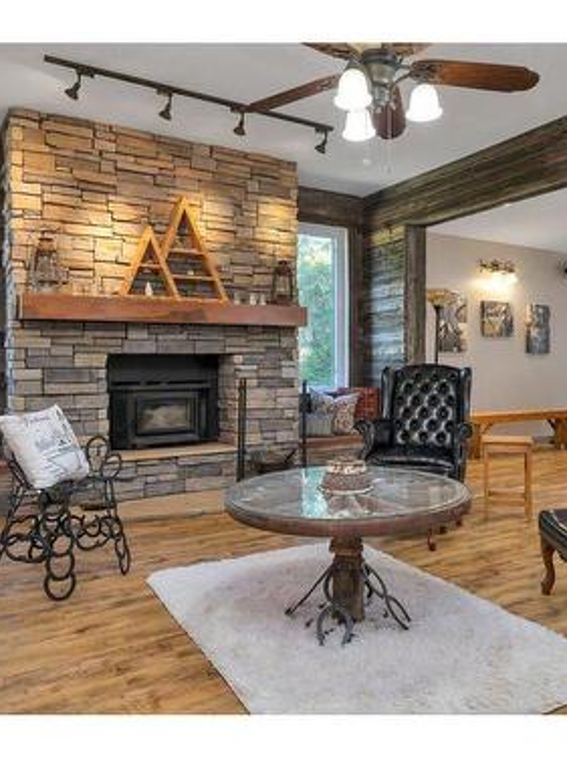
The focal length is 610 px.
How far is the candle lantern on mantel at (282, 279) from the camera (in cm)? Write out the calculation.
Edges: (283, 259), (282, 304)
Physical size ~ 39.1 cm
Size in pixels = sqrt((283 - 282)**2 + (304 - 259)**2) = 45 px
Depth = focal length * physical size / size in pixels = 610 * 39.1 / 45 = 530.0 cm
